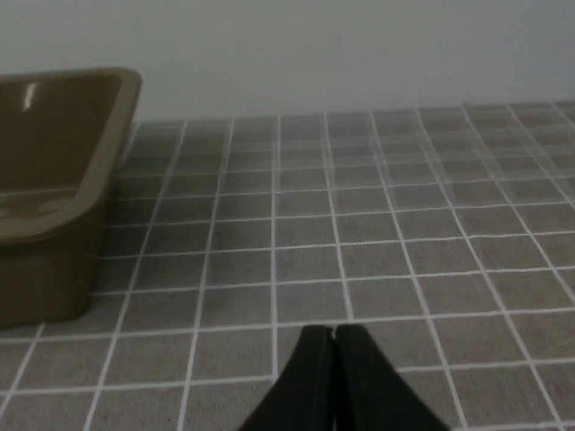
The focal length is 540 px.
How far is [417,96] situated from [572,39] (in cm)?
15.7

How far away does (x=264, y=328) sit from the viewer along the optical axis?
0.331 metres

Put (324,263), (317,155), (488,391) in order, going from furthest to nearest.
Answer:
(317,155)
(324,263)
(488,391)

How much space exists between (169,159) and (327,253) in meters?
0.214

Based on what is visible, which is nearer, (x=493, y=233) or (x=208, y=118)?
(x=493, y=233)

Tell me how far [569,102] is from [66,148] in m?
0.488

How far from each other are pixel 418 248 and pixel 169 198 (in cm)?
21.5

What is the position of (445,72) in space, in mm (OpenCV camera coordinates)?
(160, -146, 548)

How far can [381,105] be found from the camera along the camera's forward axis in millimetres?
569

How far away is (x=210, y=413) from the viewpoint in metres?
0.285

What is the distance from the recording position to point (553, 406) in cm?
26.8

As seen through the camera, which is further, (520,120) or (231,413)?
(520,120)

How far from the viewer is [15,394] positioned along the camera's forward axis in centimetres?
30.8

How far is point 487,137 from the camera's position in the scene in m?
0.511

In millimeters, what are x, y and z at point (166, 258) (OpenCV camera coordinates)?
(-88, 31, 398)

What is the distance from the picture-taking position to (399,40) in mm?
528

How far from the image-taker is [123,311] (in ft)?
1.164

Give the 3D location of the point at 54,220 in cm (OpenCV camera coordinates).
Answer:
(-12.5, 0.3, 30.0)

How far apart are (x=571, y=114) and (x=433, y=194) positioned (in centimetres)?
20.9

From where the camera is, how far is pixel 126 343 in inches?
13.04

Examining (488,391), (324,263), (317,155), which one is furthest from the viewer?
(317,155)

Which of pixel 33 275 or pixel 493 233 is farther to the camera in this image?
pixel 493 233

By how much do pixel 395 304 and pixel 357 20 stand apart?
0.298 metres
